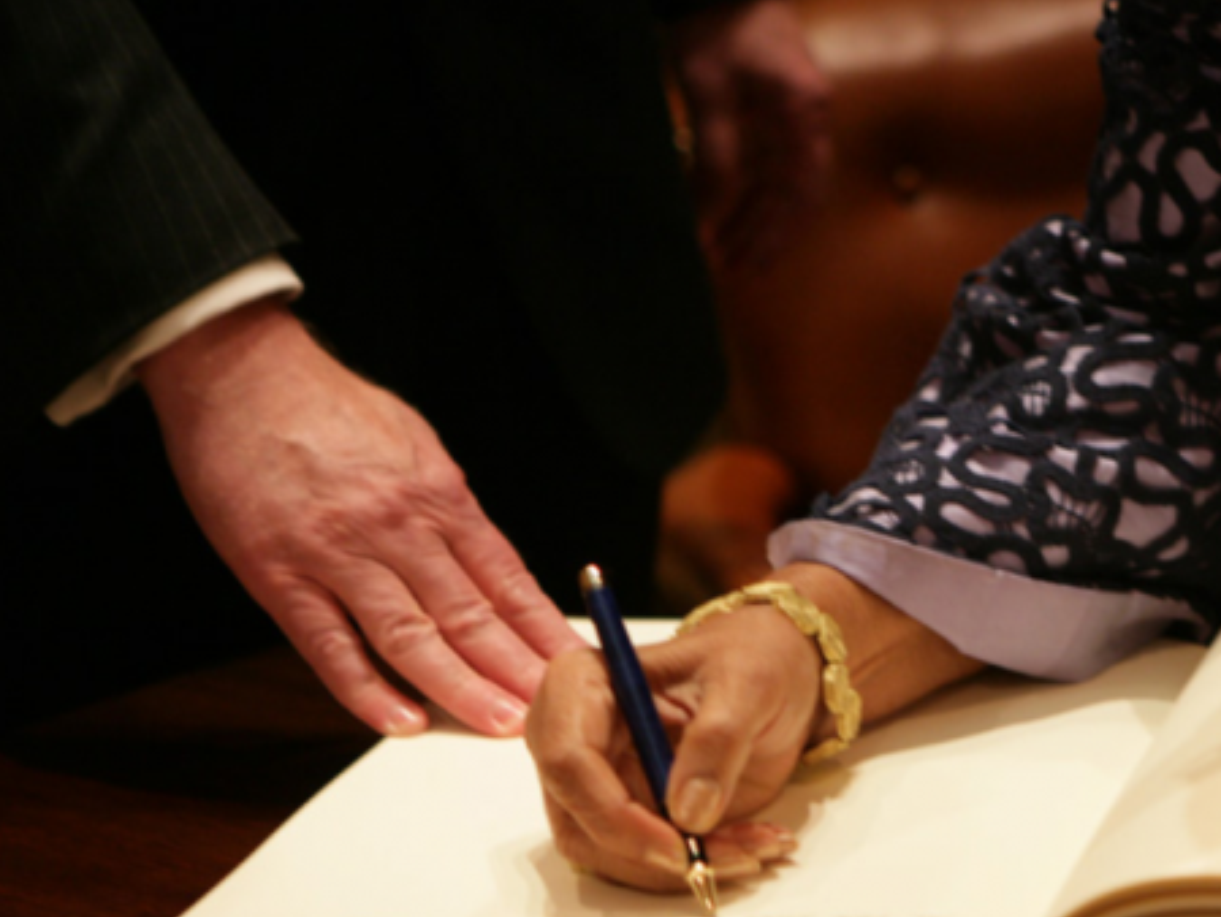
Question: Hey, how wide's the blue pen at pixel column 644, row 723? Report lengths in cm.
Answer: 1.2 cm.

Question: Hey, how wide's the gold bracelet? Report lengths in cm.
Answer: 6.8 cm.

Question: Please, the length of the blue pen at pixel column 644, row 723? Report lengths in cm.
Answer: 12.5 cm.

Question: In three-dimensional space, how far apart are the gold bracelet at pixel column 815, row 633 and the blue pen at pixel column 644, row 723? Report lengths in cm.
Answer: 9.2 cm.

